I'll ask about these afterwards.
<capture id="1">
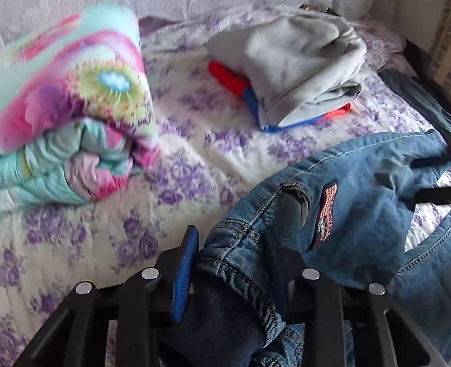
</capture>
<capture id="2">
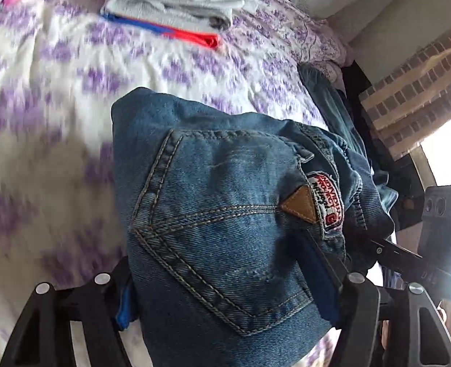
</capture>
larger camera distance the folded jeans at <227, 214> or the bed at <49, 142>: bed
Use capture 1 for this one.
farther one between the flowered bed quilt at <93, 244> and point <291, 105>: point <291, 105>
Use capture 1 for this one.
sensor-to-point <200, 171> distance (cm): 24.0
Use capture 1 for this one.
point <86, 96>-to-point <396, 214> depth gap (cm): 5.6
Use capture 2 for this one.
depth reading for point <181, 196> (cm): 9.8
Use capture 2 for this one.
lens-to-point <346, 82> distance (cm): 72.8
